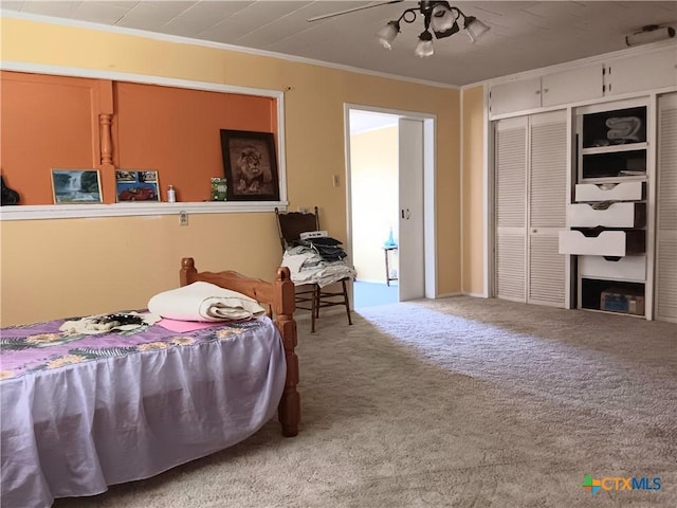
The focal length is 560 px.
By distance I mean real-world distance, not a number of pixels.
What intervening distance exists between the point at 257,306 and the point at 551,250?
12.4 ft

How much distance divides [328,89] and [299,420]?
3376 millimetres

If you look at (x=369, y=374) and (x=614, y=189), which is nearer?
(x=369, y=374)

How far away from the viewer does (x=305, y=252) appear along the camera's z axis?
4625 millimetres

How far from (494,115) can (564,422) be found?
3.92 metres

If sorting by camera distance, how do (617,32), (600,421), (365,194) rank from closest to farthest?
(600,421)
(617,32)
(365,194)

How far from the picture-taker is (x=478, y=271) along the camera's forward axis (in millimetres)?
6098

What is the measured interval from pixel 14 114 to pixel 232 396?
2.60 meters

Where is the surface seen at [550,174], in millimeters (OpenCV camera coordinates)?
(2041, -768, 5383)

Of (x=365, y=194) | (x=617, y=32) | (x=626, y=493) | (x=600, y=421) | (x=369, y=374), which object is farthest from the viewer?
(x=365, y=194)

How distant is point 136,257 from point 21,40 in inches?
62.7

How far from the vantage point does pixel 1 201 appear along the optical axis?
3.57m

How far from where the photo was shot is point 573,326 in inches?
178

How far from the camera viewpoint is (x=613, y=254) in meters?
4.70

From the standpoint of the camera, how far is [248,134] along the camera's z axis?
464 cm

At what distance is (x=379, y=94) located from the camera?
5422mm

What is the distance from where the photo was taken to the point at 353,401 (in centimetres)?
292

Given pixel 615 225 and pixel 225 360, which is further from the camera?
pixel 615 225

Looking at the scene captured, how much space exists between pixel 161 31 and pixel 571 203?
3.78m

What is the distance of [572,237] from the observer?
4977 mm

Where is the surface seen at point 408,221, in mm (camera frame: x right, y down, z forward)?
(754, -346, 5996)

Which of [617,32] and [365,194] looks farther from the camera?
[365,194]

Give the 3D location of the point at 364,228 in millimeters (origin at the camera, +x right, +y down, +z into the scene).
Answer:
(369, -369, 7957)
